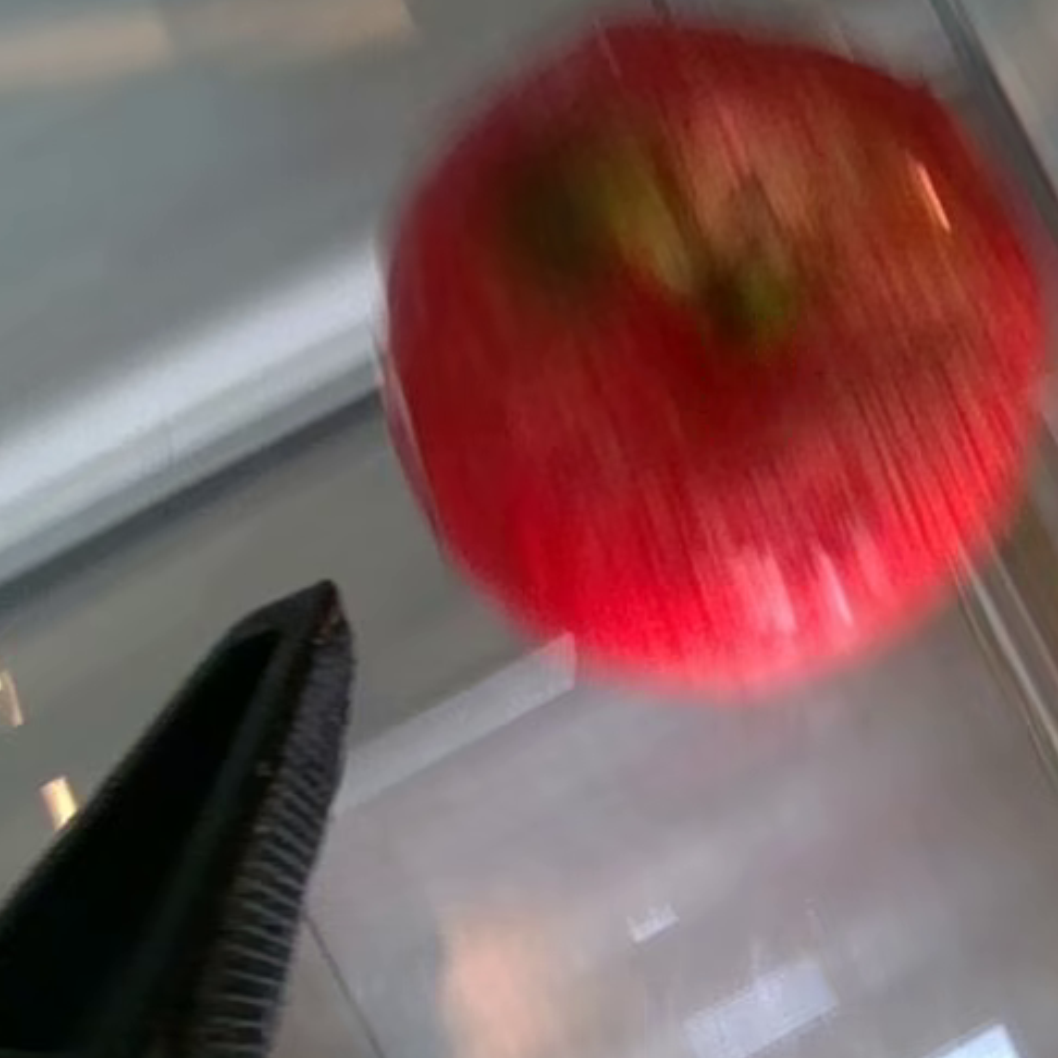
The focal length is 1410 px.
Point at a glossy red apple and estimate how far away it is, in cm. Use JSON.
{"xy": [712, 284], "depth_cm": 14.0}
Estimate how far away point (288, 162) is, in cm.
20.9
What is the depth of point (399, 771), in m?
0.255
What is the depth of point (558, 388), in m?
0.141
